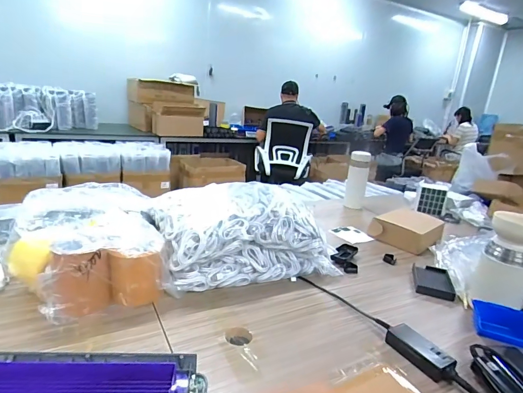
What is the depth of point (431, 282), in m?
0.931
